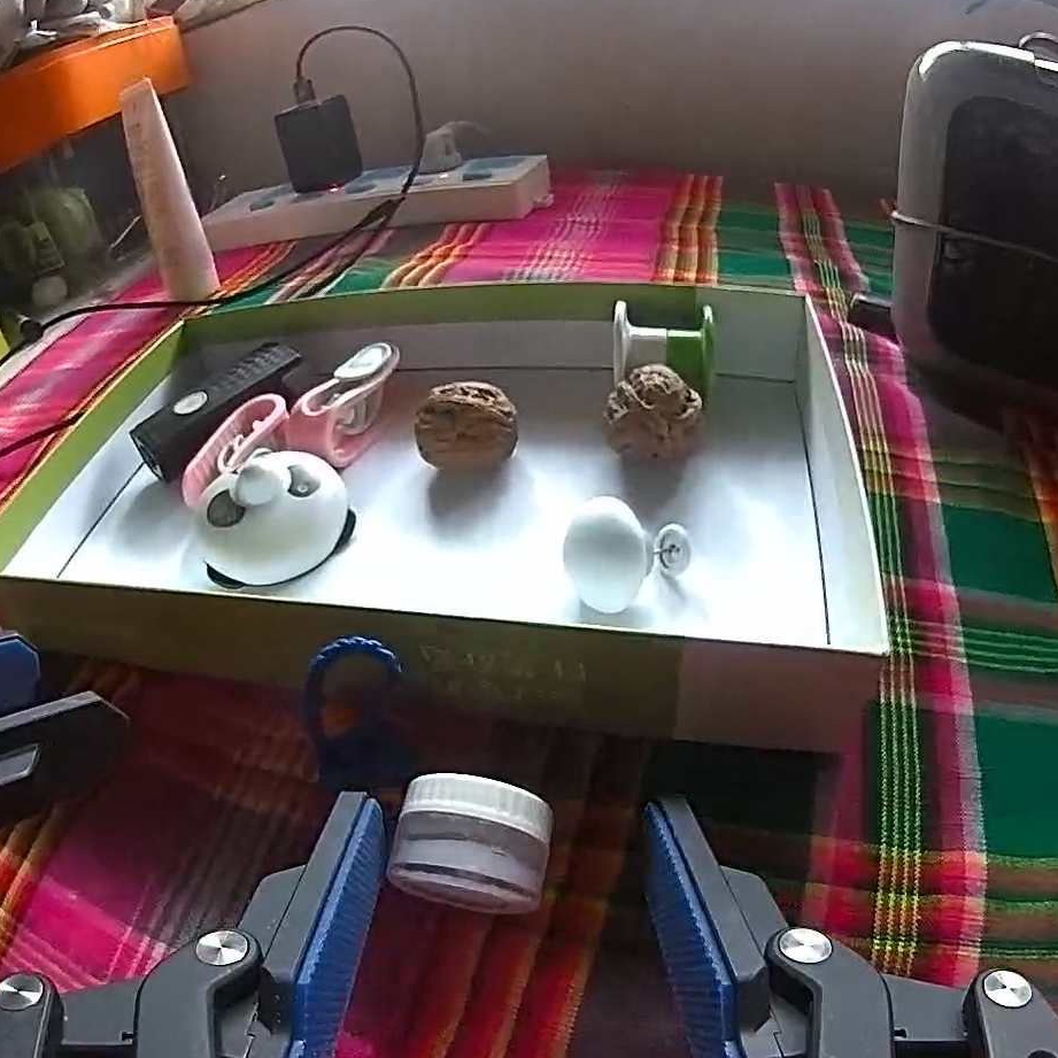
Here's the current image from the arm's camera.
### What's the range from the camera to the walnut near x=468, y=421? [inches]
Roughly 7.5 in from the viewpoint.

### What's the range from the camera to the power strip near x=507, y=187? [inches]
Roughly 14.0 in from the viewpoint.

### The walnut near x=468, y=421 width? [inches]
Somewhere near 1.1 in.

